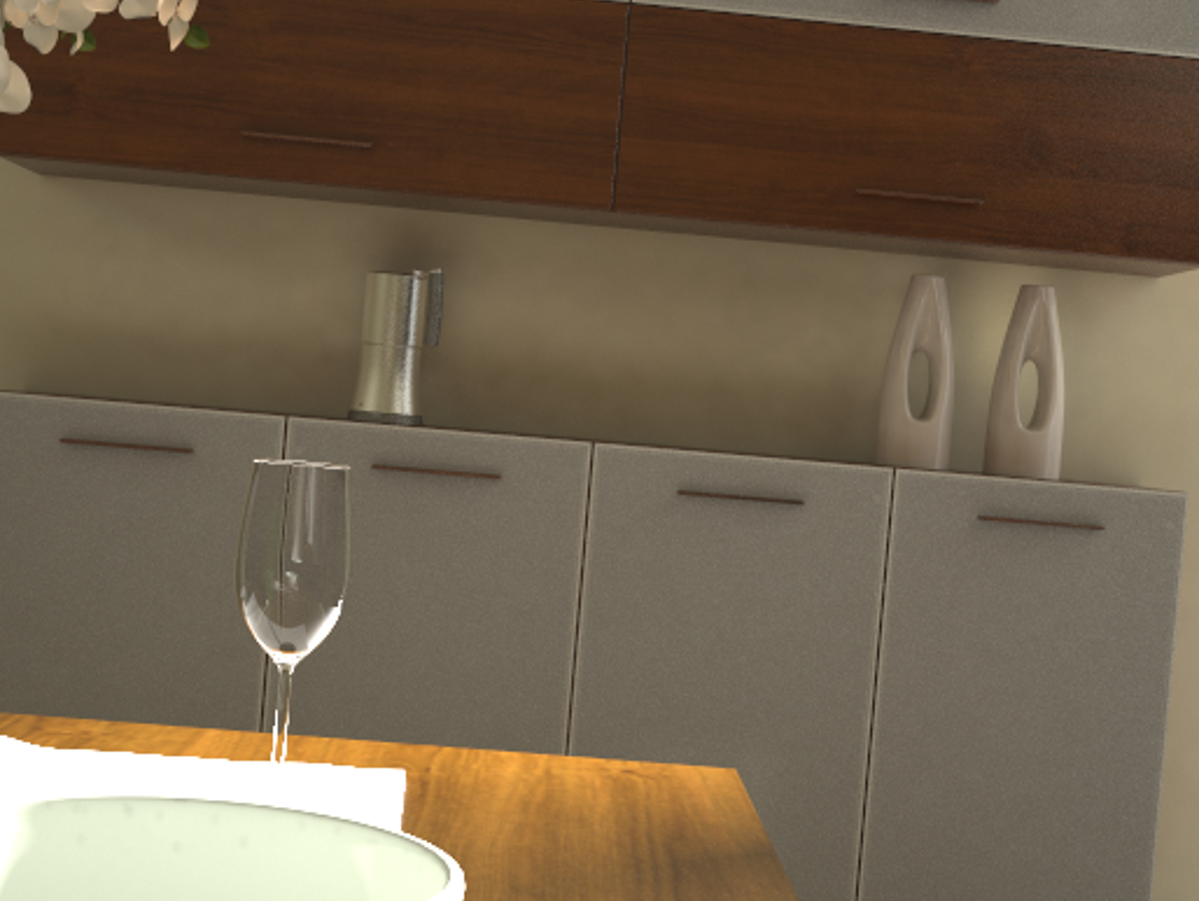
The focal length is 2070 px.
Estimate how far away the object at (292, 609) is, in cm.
133.7
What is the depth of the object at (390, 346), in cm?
407.6
